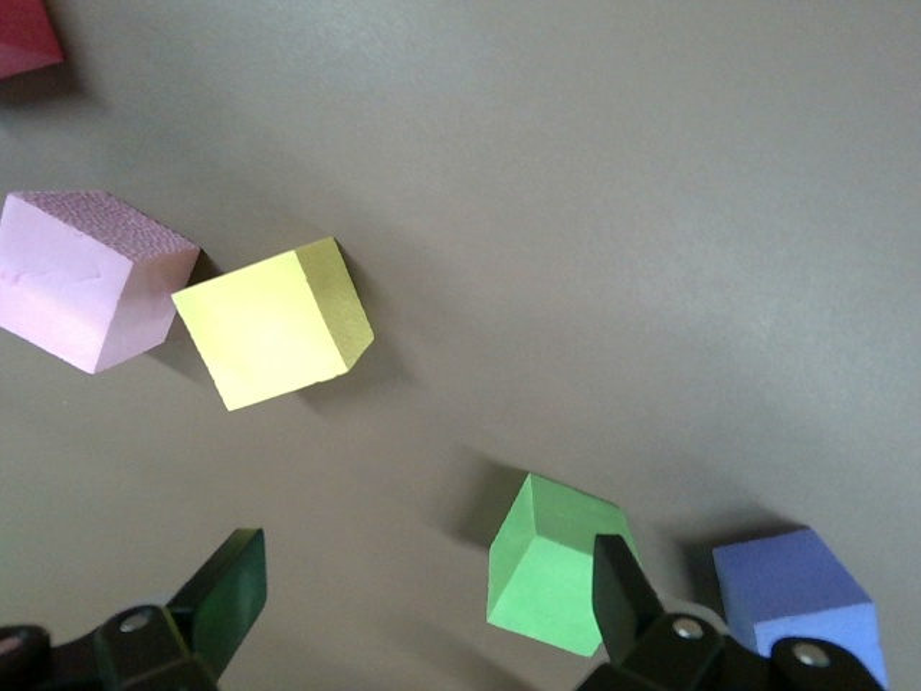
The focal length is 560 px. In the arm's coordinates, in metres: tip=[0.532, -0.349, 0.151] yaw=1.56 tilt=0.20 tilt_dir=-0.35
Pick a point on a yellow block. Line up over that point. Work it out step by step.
Yellow block: pixel (279, 324)
Spot straight below the gripper: (465, 385)
Error right in the image ≈ -0.079 m
Error up in the image ≈ 0.049 m
Image right, in the arm's axes = (cos(yaw), sin(yaw)) = (cos(1.56), sin(1.56)) = (0.011, 1.000)
Image up, in the arm's axes = (-sin(yaw), cos(yaw)) = (-1.000, 0.011)
Move = error right × image right + error up × image up = -0.079 × (0.011, 1.000) + 0.049 × (-1.000, 0.011) = (-0.050, -0.078) m
Target = tip + move = (0.532, -0.349) + (-0.050, -0.078) = (0.482, -0.427) m
Distance to move = √((-0.050)² + (-0.078)²) = 0.093 m
Lined up already (within 0.02 m)? 0.093 ≥ 0.02, so no
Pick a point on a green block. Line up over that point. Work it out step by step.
Green block: pixel (541, 550)
Spot straight below the gripper: (465, 385)
Error right in the image ≈ 0.041 m
Error up in the image ≈ -0.066 m
Image right, in the arm's axes = (cos(yaw), sin(yaw)) = (cos(1.56), sin(1.56)) = (0.011, 1.000)
Image up, in the arm's axes = (-sin(yaw), cos(yaw)) = (-1.000, 0.011)
Move = error right × image right + error up × image up = 0.041 × (0.011, 1.000) + (-0.066) × (-1.000, 0.011) = (0.066, 0.040) m
Target = tip + move = (0.532, -0.349) + (0.066, 0.040) = (0.598, -0.309) m
Distance to move = √(0.066² + 0.040²) = 0.077 m
Lined up already (within 0.02 m)? 0.077 ≥ 0.02, so no
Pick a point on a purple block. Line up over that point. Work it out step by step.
Purple block: pixel (785, 586)
Spot straight below the gripper: (465, 385)
Error right in the image ≈ 0.172 m
Error up in the image ≈ -0.099 m
Image right, in the arm's axes = (cos(yaw), sin(yaw)) = (cos(1.56), sin(1.56)) = (0.011, 1.000)
Image up, in the arm's axes = (-sin(yaw), cos(yaw)) = (-1.000, 0.011)
Move = error right × image right + error up × image up = 0.172 × (0.011, 1.000) + (-0.099) × (-1.000, 0.011) = (0.101, 0.171) m
Target = tip + move = (0.532, -0.349) + (0.101, 0.171) = (0.633, -0.178) m
Distance to move = √(0.101² + 0.171²) = 0.199 m
Lined up already (within 0.02 m)? 0.199 ≥ 0.02, so no
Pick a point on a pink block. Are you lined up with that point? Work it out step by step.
Pink block: pixel (91, 269)
Spot straight below the gripper: (465, 385)
Error right in the image ≈ -0.163 m
Error up in the image ≈ 0.075 m
Image right, in the arm's axes = (cos(yaw), sin(yaw)) = (cos(1.56), sin(1.56)) = (0.011, 1.000)
Image up, in the arm's axes = (-sin(yaw), cos(yaw)) = (-1.000, 0.011)
Move = error right × image right + error up × image up = -0.163 × (0.011, 1.000) + 0.075 × (-1.000, 0.011) = (-0.077, -0.162) m
Target = tip + move = (0.532, -0.349) + (-0.077, -0.162) = (0.455, -0.511) m
Distance to move = √((-0.077)² + (-0.162)²) = 0.179 m
Lined up (within 0.02 m)? 0.179 ≥ 0.02, so no
